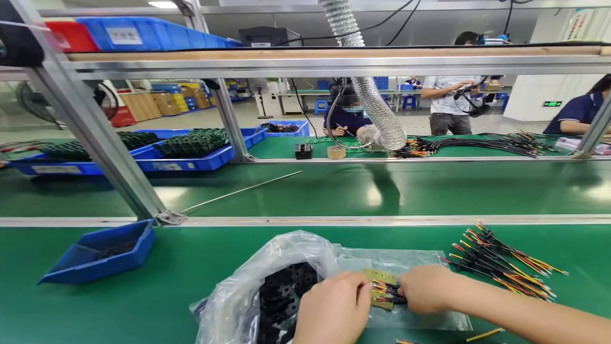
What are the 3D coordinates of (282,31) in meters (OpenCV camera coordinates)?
(-0.061, -0.473, 0.524)

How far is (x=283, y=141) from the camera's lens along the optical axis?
1.412m

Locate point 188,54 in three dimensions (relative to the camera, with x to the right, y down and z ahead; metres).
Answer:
(-0.202, -0.278, 0.412)

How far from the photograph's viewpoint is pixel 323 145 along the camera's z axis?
1265mm

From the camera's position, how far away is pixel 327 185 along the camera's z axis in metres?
0.809

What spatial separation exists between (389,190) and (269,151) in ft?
2.614

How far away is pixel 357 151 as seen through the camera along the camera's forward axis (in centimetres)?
101.5

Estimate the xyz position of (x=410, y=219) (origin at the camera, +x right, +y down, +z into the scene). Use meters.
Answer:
(0.280, 0.170, 0.554)

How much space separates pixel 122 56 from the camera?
0.446 m

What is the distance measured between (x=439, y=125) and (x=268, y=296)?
71.80 inches

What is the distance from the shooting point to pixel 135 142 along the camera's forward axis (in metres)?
1.337

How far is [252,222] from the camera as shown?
0.650 m

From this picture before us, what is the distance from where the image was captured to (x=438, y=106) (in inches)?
59.49

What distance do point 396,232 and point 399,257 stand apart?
0.259 ft

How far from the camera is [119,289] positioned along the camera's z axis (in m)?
0.587
